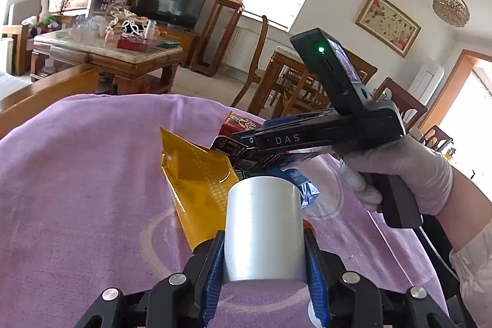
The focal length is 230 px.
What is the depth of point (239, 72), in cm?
319.1
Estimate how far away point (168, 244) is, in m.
0.154
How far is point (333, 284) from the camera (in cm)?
7.0
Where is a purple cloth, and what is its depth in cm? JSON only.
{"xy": [74, 215], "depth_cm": 12.8}
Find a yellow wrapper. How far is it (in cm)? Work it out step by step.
Pixel: (200, 175)
Edge pixels: (171, 190), (233, 170)
Apparent span = √((233 - 171)² + (190 - 170)²) = 65 px
Actual span ≈ 5.8 cm
Distance = focal length × actual span / apparent span = 230 × 5.8 / 65 = 20.5 cm
